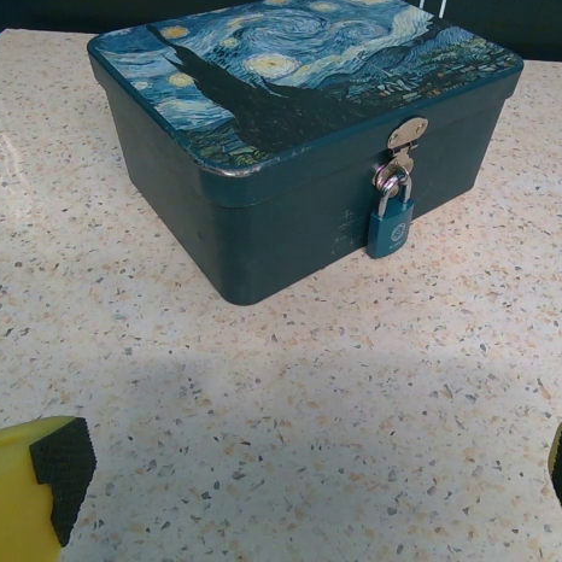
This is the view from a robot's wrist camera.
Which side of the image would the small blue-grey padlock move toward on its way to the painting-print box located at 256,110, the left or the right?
left
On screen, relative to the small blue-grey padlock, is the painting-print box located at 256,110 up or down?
up
